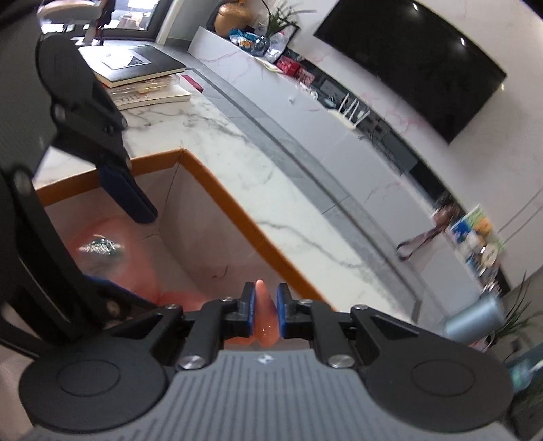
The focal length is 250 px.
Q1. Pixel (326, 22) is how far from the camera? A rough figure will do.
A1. 127 centimetres

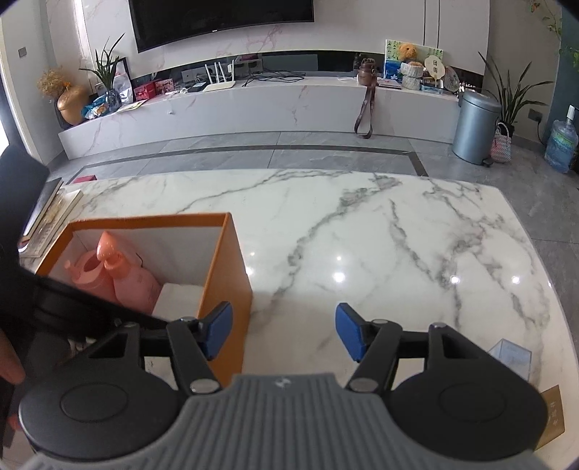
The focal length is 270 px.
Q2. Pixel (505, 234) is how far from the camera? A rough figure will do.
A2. 32 centimetres

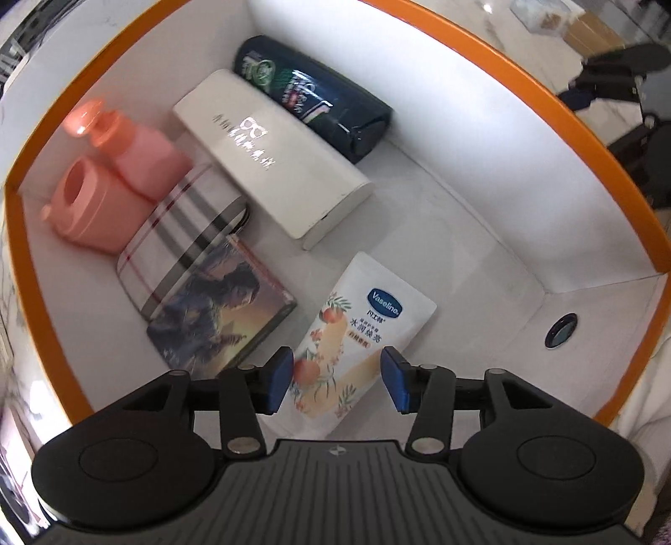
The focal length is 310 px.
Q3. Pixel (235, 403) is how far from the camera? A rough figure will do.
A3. 8 centimetres

